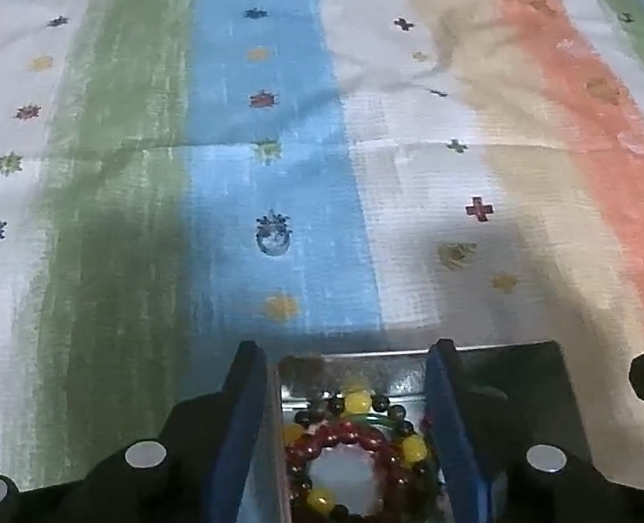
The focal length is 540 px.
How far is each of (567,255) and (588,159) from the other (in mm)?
109

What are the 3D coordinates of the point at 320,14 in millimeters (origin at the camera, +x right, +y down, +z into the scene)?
(-3, -229, 460)

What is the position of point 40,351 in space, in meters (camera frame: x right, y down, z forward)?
(-0.158, 0.052, 0.268)

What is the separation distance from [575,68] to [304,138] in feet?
1.00

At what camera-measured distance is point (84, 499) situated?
7.2 cm

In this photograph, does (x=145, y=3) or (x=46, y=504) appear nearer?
(x=46, y=504)

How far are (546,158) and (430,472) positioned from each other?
263 millimetres

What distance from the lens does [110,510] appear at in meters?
0.07

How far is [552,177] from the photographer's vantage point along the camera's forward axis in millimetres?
386

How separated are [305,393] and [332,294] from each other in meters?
0.07

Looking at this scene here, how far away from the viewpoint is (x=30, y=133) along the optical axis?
1.142 feet

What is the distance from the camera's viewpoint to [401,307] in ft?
1.05

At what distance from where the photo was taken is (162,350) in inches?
11.06

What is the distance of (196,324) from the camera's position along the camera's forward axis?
295 mm

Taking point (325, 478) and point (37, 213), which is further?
point (37, 213)

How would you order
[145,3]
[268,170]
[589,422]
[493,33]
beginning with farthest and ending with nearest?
[493,33] → [145,3] → [268,170] → [589,422]

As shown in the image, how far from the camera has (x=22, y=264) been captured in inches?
11.54

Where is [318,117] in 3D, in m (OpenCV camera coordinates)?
(-0.003, -0.107, 0.388)

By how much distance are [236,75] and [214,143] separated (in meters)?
0.08

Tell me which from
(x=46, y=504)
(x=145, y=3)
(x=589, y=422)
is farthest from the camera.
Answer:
(x=145, y=3)

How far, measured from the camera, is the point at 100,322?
28.3cm

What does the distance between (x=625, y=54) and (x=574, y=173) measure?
25.2 centimetres
